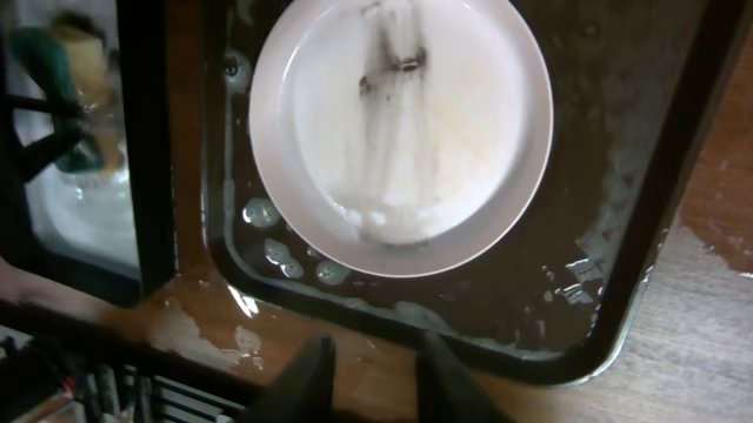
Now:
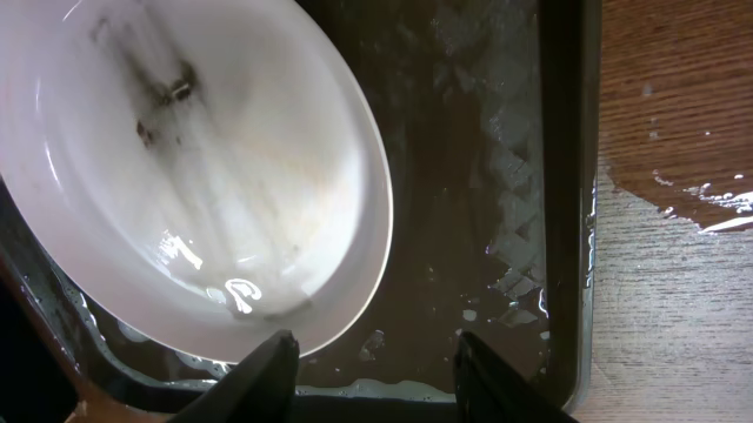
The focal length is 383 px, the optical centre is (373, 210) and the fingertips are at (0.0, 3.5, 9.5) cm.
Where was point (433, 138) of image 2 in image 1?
[572, 152]
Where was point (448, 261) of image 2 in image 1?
[546, 241]
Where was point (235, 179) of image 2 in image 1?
[418, 137]
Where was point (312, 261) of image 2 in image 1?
[444, 212]
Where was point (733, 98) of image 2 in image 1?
out of view
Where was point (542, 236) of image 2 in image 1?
[619, 242]
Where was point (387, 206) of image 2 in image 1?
[531, 191]
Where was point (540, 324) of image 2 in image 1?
[593, 307]
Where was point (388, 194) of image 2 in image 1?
[536, 184]
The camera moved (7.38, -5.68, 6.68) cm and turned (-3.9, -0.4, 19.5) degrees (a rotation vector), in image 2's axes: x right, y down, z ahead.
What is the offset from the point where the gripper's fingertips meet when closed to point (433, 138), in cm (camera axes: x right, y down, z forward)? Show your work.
Match in image 1: (572, 152)
Lens distortion: small
Corrected for the turn = (572, 152) rotated by (3.9, 0.4, -19.5) degrees = (543, 60)
Shift in x = 543 - 433 = 110 px
Pixels from centre = 543 - 373 = 170 px
Depth = (focal length * move right - pixels from centre * move ahead) / shift = (383 * 7.38 - 170 * 6.68) / 110 = (2826.54 - 1135.6) / 110 = 1690.94 / 110 = 15.4 cm
Right of the camera = (x - centre x) * depth / focal length = (433 - 373) * 15.4 / 383 = 2.4 cm
Down from the camera = (y - centre y) * depth / focal length = (138 - 210) * 15.4 / 383 = -2.9 cm
From the fingertips = (right, down, depth) - fingertips = (2.4, -2.9, 15.4) - (0.0, 3.5, 9.5) = (2.4, -6.4, 5.9) cm
If I closed now, would that point be between the fingertips? no
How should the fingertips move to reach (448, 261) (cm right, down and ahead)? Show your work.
Match in image 1: (546, 241)
Lens distortion: small
Corrected for the turn = (546, 241) rotated by (3.9, 0.4, -19.5) degrees = (546, 155)
Shift in y = 155 - 261 = -106 px
Pixels from centre = 155 - 210 = -55 px
Depth = (focal length * move down - pixels from centre * move ahead) / shift = (383 * (-5.68) - (-55) * 6.68) / (-106) = (-2175.44 - (-367.4)) / (-106) = -1808.04 / (-106) = 17.1 cm
Right of the camera = (x - centre x) * depth / focal length = (448 - 373) * 17.1 / 383 = 3.3 cm
Down from the camera = (y - centre y) * depth / focal length = (261 - 210) * 17.1 / 383 = 2.3 cm
From the fingertips = (right, down, depth) - fingertips = (3.3, 2.3, 17.1) - (0.0, 3.5, 9.5) = (3.3, -1.2, 7.6) cm
If I closed now, would that point be between the fingertips? no
